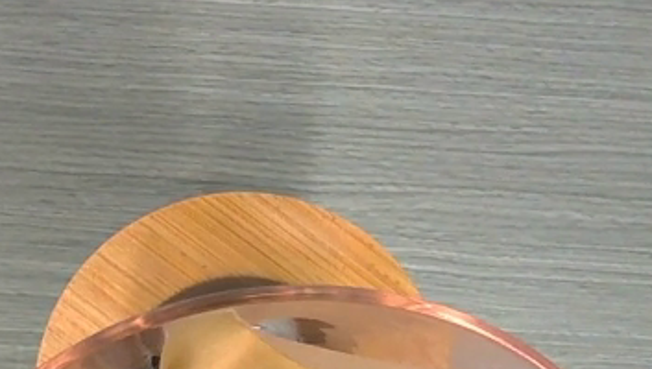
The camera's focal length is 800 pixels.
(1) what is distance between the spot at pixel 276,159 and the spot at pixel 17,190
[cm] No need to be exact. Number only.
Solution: 11
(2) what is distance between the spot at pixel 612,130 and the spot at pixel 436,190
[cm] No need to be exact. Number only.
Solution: 8
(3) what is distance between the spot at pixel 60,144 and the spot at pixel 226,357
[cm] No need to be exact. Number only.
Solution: 20
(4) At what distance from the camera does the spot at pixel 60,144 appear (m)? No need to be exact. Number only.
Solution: 0.32
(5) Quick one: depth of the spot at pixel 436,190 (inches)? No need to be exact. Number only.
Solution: 14
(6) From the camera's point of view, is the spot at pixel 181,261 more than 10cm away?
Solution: Yep.
